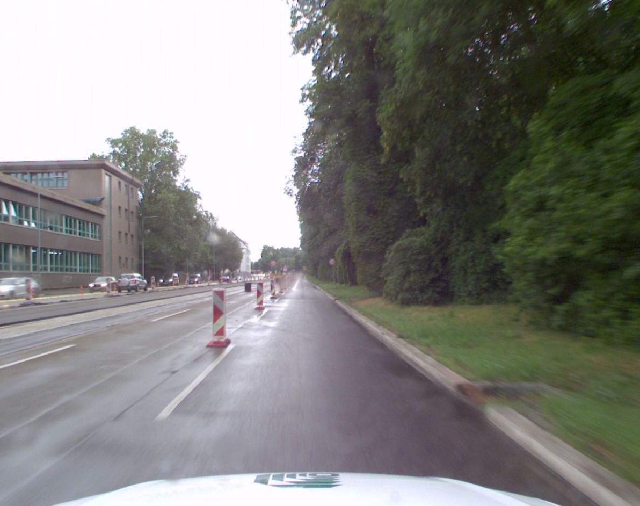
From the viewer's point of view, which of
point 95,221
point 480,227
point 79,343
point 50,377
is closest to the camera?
point 50,377

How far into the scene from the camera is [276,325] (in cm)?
1499

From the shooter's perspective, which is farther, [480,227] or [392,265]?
[392,265]

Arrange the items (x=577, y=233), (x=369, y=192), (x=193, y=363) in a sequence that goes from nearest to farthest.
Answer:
1. (x=193, y=363)
2. (x=577, y=233)
3. (x=369, y=192)

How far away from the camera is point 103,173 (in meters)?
68.8

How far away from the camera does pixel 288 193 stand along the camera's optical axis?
155ft

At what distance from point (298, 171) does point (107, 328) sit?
35516 mm

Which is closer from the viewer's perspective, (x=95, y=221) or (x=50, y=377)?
(x=50, y=377)

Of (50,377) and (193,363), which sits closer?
(50,377)

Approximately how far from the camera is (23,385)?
649cm

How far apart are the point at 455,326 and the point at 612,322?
3.36m

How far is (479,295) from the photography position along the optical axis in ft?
60.5

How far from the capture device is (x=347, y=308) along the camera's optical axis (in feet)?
74.6

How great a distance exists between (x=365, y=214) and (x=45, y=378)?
20252 millimetres

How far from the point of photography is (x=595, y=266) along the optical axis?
392 inches

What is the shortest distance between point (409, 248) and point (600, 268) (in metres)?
10.7

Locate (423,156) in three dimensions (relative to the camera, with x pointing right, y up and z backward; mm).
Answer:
(3568, 3337, -18760)

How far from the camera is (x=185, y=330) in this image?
44.0 ft

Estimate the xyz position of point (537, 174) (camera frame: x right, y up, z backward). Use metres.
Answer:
(4.32, 1.53, -10.84)

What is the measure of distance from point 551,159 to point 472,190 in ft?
26.0

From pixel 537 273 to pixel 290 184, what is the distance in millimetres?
36413

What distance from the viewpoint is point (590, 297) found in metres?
9.47

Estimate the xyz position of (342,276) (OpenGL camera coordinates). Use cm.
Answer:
(252, -300, -6405)
